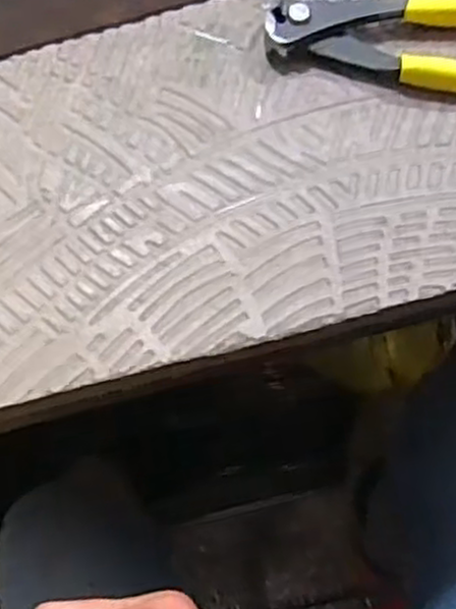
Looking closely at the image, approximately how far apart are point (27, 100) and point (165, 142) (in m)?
0.07

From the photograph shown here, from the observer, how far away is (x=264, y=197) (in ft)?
1.14

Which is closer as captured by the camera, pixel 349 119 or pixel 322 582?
pixel 349 119

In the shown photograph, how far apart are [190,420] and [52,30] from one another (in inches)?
29.91

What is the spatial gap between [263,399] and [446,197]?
2.593 feet

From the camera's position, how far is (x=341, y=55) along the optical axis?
36.5 centimetres

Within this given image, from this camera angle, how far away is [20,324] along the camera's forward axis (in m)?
0.33

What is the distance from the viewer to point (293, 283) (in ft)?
1.08

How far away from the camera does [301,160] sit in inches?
13.98

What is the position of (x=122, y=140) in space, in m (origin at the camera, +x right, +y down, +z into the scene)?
(-0.048, -0.073, 0.364)

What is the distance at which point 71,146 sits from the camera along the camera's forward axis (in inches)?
14.29

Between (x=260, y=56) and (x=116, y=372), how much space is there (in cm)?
16.5

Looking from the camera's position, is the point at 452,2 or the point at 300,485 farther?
the point at 300,485

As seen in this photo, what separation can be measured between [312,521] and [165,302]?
807mm

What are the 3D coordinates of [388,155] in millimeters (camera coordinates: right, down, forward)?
(71, -65, 354)

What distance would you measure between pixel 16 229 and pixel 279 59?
144 millimetres

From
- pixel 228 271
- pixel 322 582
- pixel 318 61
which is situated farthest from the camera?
pixel 322 582

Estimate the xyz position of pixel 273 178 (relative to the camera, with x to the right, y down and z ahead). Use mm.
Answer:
(20, -54, 350)

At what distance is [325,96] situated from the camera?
0.37m

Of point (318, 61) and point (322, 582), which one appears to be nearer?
point (318, 61)

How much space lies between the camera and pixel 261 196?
347 mm

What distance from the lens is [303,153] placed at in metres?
0.36

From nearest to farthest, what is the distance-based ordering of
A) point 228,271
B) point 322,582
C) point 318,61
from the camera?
point 228,271
point 318,61
point 322,582
